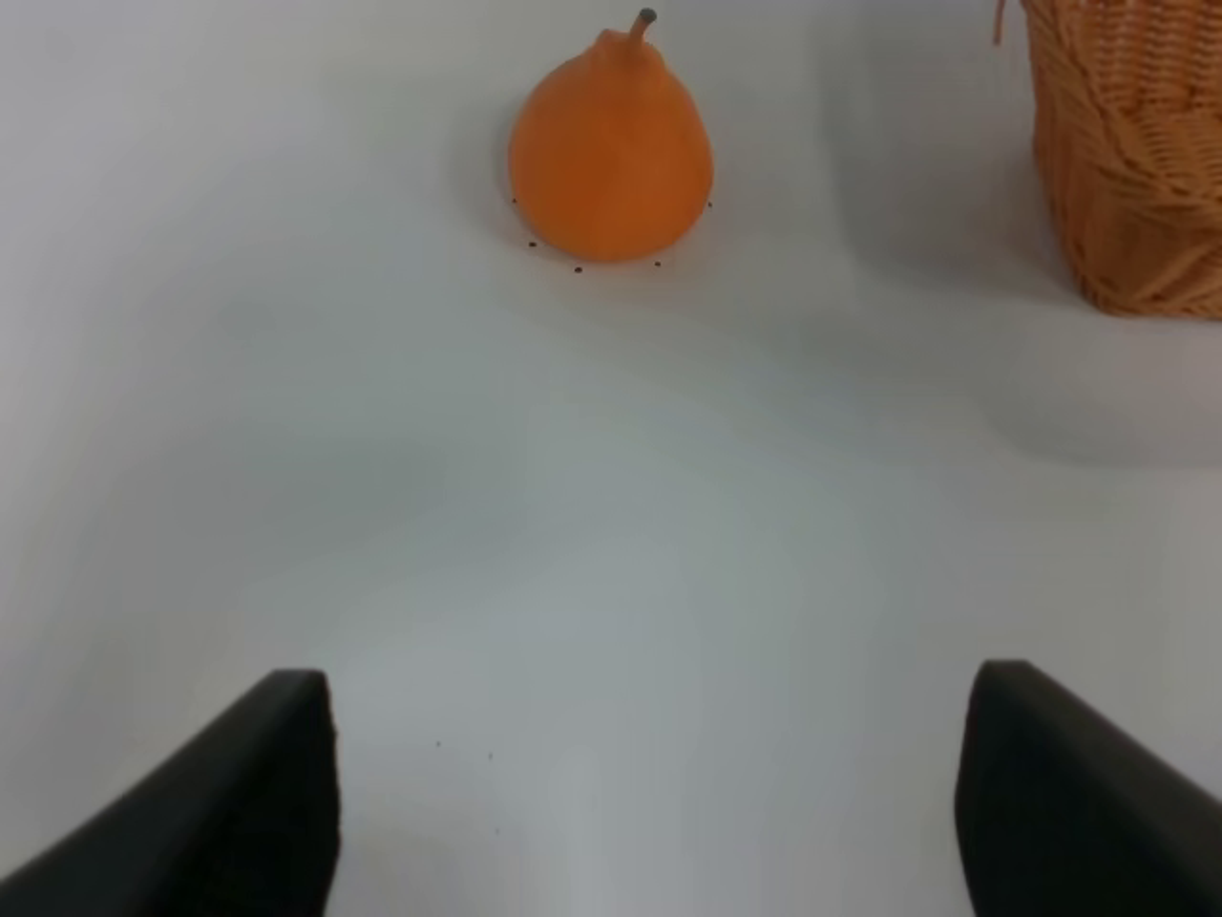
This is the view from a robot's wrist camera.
<question>How far should the jaws open to grab the orange? Use cm. Digits only.</question>
<answer>8.3</answer>
<question>distance from camera to the bare worktop? Use cm. Digits only.</question>
<answer>42.4</answer>
<question>Of the wicker basket and the orange, which has the smaller depth?</question>
<answer>wicker basket</answer>
<question>Say how far the bare worktop seen at (631, 518) is from the wicker basket seen at (1127, 172). Use cm. Digits only.</question>
<answer>20.0</answer>
